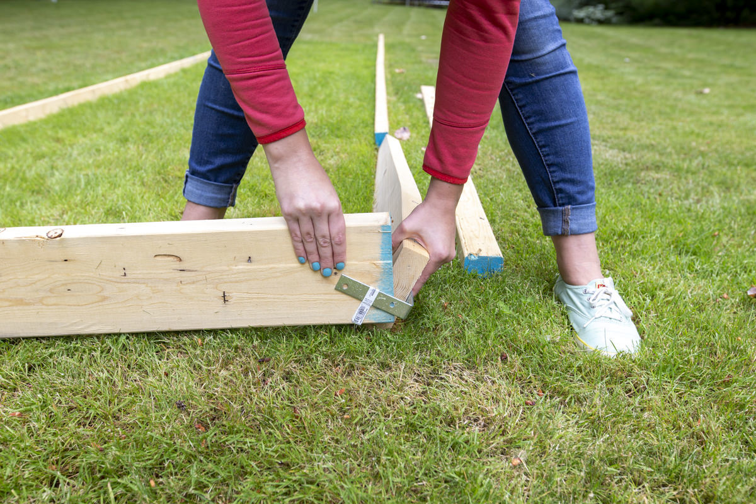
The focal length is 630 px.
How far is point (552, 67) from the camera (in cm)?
136.7
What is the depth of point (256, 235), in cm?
124.4
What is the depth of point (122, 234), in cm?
123.4
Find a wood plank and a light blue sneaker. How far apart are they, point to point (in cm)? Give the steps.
Wood plank: at (470, 220), depth ~ 184.8 cm
Light blue sneaker: at (598, 317), depth ~ 140.1 cm
Gap in the image plane ~ 32.3 cm
Depth gap = 184.8 - 140.1 = 44.7 cm
Distance = sqrt(gap in the image plane**2 + depth gap**2) = sqrt(32.3**2 + 44.7**2) = 55.1 cm
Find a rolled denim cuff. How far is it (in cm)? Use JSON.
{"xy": [568, 220], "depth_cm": 143.2}
